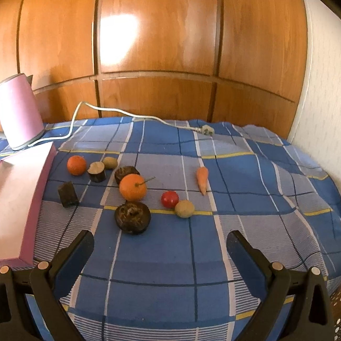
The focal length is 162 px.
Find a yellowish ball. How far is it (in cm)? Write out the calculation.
Position in the image: (184, 208)
Endpoints: (174, 209), (195, 209)
Size in the image = 195 - 174 = 21 px
True size ~ 2.8 cm
Distance = focal length * true size / size in the image = 162 * 2.8 / 21 = 21.6 cm
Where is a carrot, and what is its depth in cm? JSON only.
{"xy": [202, 178], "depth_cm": 27.5}
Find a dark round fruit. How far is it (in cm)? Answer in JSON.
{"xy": [133, 217], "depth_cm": 19.5}
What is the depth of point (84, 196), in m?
0.24
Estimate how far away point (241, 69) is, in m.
0.38
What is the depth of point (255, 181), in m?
0.29
